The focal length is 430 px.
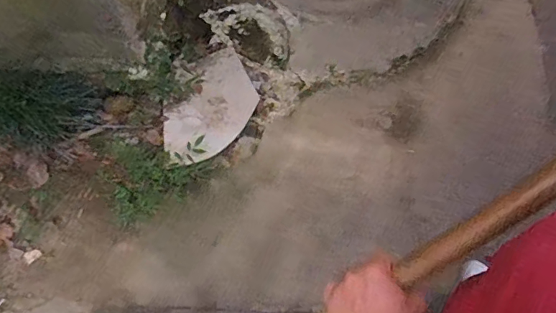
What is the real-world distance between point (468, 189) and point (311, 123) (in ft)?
1.868

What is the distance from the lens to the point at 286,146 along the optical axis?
146.5 cm

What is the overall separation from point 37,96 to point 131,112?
0.295m

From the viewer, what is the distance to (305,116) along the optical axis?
1517 mm

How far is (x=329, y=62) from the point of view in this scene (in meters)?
1.561

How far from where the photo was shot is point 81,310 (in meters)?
1.295

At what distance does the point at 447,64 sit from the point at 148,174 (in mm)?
1184

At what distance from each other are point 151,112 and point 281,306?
2.599 ft

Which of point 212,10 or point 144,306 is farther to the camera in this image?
point 212,10

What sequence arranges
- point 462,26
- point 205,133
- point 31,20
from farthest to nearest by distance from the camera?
point 462,26
point 205,133
point 31,20

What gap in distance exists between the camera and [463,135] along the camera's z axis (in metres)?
1.468

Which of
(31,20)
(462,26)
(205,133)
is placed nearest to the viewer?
(31,20)

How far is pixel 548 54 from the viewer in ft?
5.751

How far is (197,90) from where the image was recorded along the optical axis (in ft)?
4.983

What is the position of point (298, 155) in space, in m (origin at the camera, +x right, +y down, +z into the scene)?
(0.070, -0.004, 1.453)

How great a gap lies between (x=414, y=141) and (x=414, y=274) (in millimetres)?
1123

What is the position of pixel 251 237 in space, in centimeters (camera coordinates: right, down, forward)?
(-8.4, 25.4, 132.5)

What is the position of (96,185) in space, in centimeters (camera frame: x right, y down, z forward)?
(-59.8, 9.6, 140.2)

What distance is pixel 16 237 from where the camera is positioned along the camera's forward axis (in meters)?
1.357

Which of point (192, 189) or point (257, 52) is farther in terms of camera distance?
point (257, 52)

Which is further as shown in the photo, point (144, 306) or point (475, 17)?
point (475, 17)

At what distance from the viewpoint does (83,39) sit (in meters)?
1.337

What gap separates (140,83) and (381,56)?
880mm
